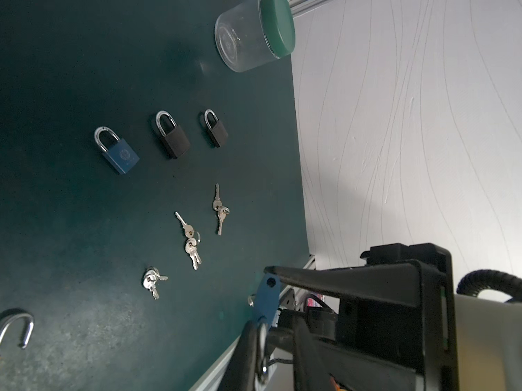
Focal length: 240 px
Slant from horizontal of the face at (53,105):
0 degrees
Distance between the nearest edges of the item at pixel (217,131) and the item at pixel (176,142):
5 cm
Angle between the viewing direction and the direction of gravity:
60 degrees
